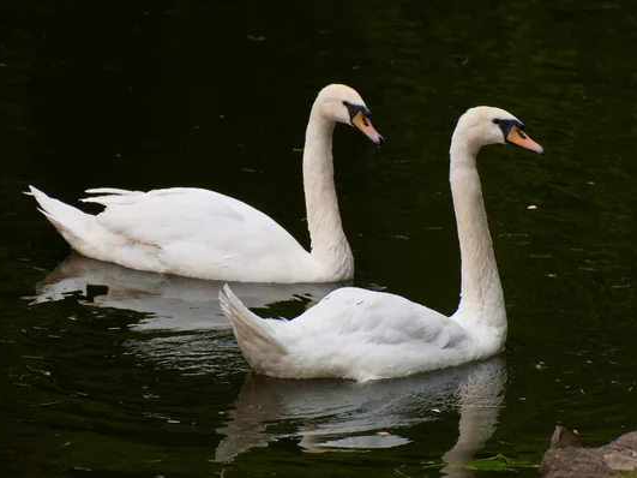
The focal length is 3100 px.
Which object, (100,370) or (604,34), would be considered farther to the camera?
(604,34)

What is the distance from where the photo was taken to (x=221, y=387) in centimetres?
1960

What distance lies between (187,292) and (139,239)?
3.78 feet

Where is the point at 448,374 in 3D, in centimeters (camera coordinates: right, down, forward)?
(86, 90, 2068)

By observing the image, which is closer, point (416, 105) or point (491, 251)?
point (491, 251)

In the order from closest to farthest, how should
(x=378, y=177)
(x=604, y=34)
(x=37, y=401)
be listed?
(x=37, y=401), (x=378, y=177), (x=604, y=34)

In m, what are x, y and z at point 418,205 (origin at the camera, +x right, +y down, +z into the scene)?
(0.89, -0.29, 27.73)

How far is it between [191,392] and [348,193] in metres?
9.70

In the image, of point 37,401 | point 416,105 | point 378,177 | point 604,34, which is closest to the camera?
point 37,401

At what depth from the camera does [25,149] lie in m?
30.7

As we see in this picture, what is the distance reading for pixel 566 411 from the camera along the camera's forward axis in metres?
19.0

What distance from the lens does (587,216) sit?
2723cm

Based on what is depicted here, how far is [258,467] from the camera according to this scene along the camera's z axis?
17.0 meters

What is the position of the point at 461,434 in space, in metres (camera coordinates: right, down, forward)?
(0.84, 1.15, 18.36)

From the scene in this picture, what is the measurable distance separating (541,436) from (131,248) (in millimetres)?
7957

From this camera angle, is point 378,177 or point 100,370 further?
point 378,177

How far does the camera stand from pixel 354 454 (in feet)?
57.1

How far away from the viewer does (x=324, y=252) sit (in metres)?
25.0

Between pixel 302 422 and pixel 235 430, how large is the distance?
20.9 inches

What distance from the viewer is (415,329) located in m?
20.4

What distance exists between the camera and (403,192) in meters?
28.6

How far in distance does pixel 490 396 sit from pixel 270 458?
282cm

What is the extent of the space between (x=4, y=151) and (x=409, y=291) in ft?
25.5
